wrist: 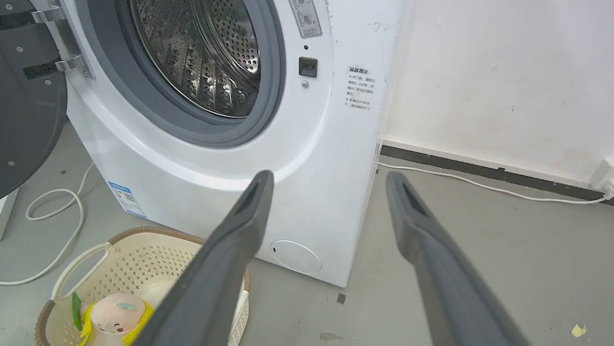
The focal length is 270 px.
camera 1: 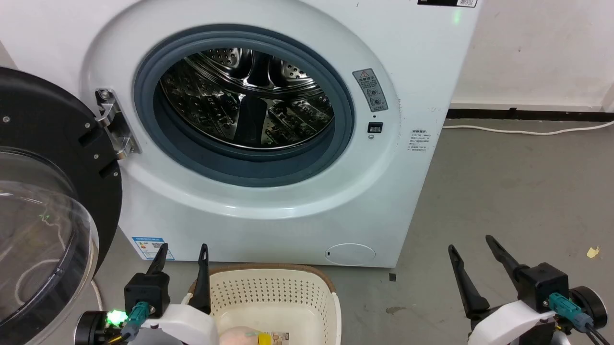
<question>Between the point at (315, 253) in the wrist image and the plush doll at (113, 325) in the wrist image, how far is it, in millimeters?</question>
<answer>The direct distance between the plush doll at (113, 325) in the wrist image and the point at (315, 253) in the wrist image works out to 338 mm.</answer>
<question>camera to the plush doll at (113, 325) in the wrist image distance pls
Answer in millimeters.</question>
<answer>The plush doll at (113, 325) in the wrist image sits 417 mm from the camera.</answer>
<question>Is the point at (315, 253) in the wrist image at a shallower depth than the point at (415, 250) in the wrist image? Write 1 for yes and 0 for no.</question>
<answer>0</answer>
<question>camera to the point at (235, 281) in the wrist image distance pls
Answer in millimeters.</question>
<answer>The point at (235, 281) in the wrist image lies at roughly 73 mm from the camera.</answer>
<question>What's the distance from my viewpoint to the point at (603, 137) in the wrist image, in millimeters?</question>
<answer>The depth at the point at (603, 137) in the wrist image is 665 mm.</answer>
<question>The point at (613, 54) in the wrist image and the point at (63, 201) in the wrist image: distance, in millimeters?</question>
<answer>Between the point at (613, 54) in the wrist image and the point at (63, 201) in the wrist image, the distance is 1519 mm.</answer>
